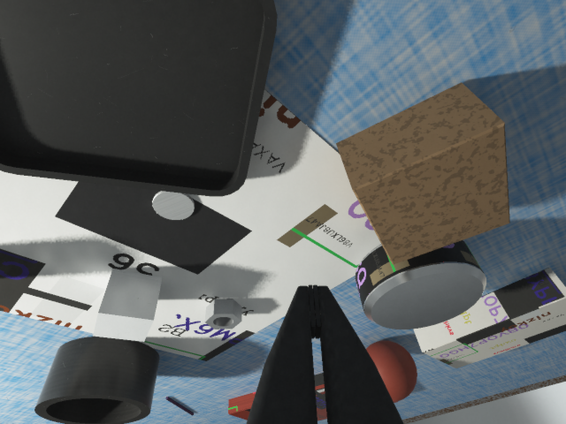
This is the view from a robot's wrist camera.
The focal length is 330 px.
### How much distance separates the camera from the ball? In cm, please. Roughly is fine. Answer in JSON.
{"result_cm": 32}

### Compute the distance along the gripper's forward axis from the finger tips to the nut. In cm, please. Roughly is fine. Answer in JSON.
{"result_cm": 8}

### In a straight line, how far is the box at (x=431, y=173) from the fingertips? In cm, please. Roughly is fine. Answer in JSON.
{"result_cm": 7}

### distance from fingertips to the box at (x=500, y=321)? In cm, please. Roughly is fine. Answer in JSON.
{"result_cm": 25}

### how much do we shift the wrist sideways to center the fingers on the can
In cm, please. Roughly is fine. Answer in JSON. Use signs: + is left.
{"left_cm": -8}

